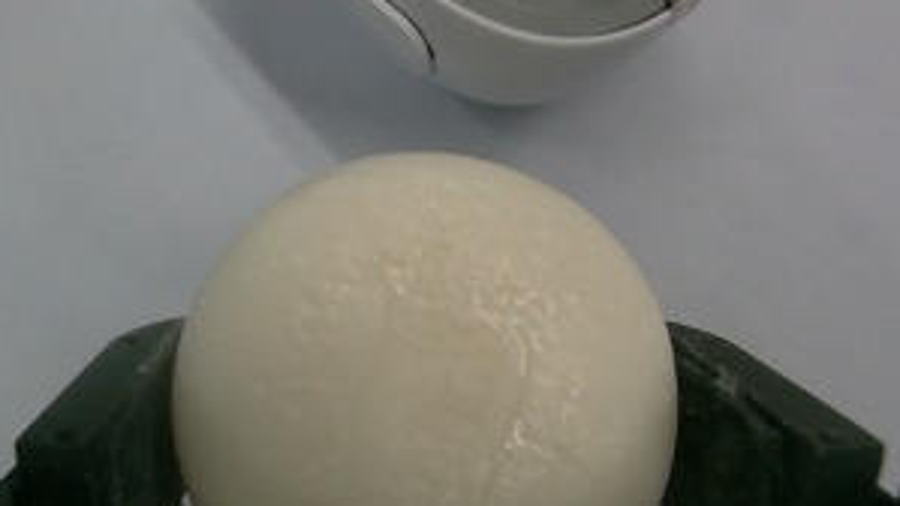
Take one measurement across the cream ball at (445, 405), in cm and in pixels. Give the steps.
Actual size: about 6.0 cm
Opposite edges: (176, 405), (675, 405)
Size in pixels = 675 - 176 = 499 px
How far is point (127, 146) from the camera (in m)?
0.170
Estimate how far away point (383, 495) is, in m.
0.071
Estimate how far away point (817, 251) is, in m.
0.156
